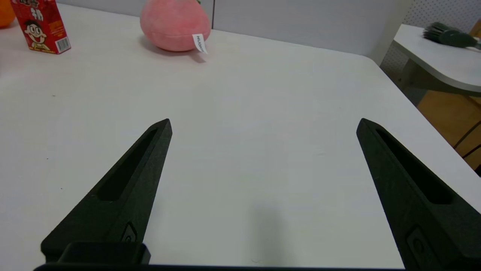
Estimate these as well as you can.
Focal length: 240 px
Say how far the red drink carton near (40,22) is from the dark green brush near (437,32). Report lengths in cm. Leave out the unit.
124.6
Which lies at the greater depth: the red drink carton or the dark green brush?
dark green brush
